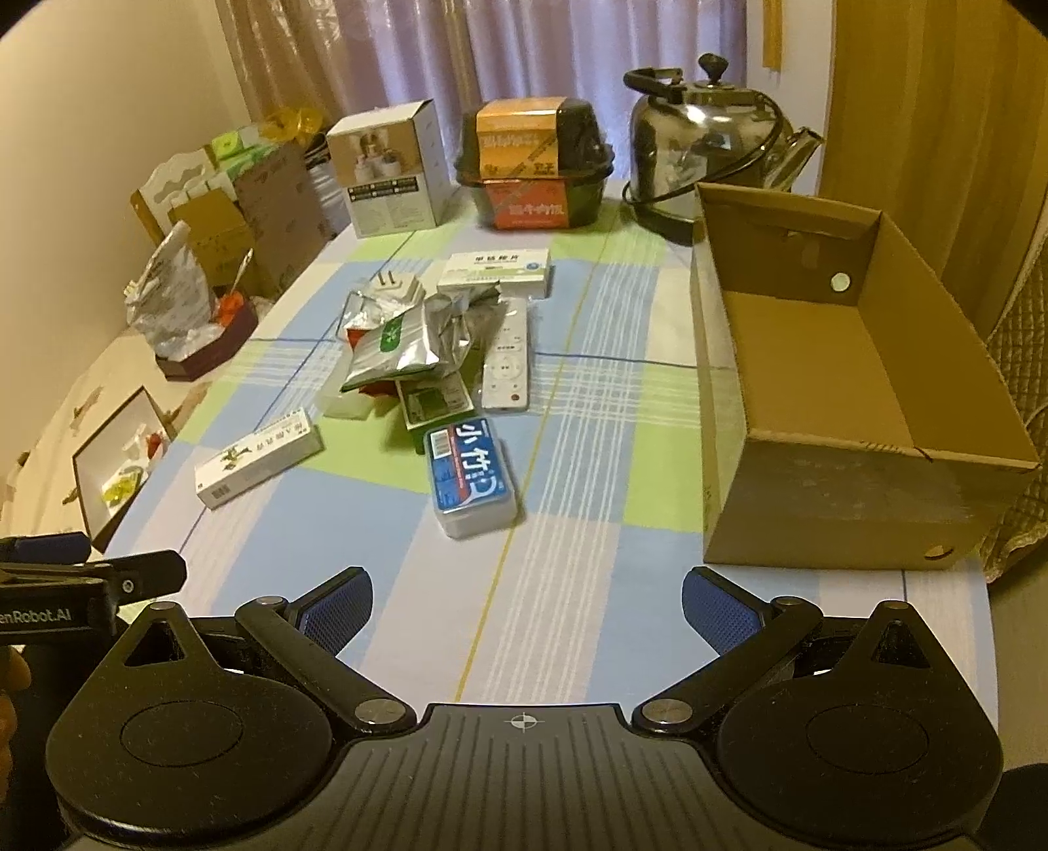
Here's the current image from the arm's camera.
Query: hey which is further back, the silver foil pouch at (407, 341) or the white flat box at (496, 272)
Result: Probably the white flat box.
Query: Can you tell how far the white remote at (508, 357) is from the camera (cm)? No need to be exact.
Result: 44 centimetres.
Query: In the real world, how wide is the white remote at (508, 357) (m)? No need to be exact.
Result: My estimate is 0.04 metres.
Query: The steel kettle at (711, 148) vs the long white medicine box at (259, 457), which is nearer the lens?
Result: The long white medicine box sits closer.
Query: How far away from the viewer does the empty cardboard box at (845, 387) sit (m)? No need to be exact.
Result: Around 0.39 metres.
